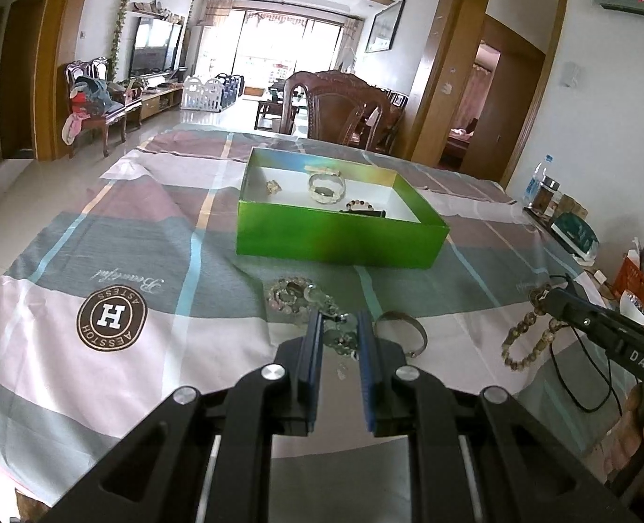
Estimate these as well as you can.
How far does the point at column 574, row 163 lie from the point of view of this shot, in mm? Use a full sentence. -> The point at column 574, row 163 has a depth from the camera of 748 millimeters.
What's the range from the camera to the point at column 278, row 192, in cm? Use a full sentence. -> The camera sees the point at column 278, row 192 at a depth of 48.7 centimeters.
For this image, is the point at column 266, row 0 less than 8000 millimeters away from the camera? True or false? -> true
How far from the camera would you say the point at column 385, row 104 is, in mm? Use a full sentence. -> The range from the camera to the point at column 385, row 104 is 1056 millimeters.
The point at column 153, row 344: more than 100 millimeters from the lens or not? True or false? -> true
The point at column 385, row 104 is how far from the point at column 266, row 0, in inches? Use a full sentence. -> In the real scene, the point at column 266, row 0 and the point at column 385, row 104 are separated by 213.5 inches, point to point.
